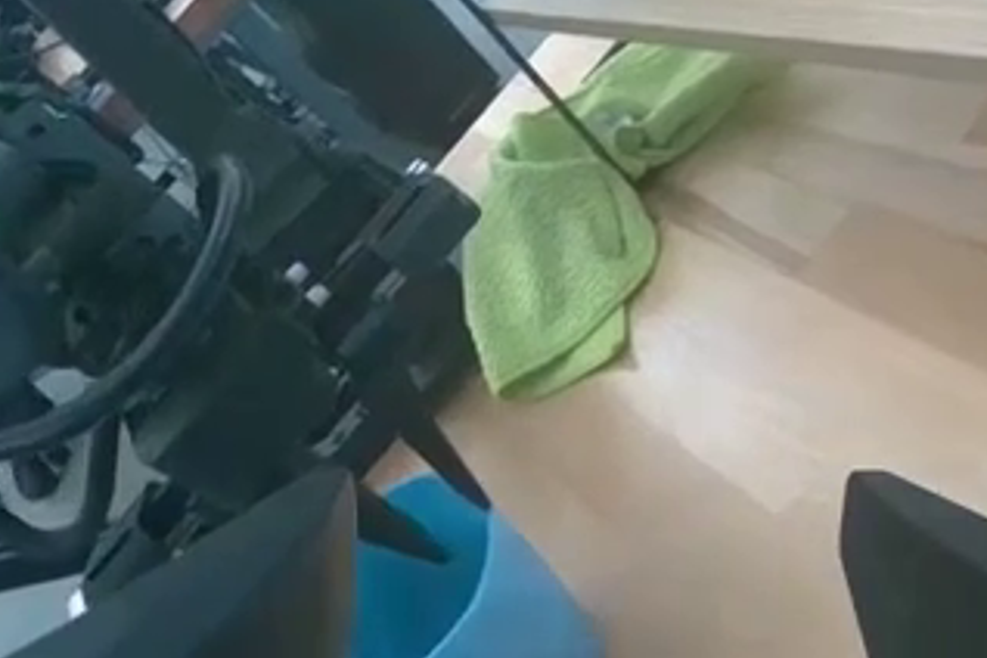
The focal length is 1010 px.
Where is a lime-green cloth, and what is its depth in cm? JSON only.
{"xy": [563, 240], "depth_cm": 54.6}
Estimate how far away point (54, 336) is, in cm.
26.3
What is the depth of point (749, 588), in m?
0.398
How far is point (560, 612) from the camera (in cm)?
40.1
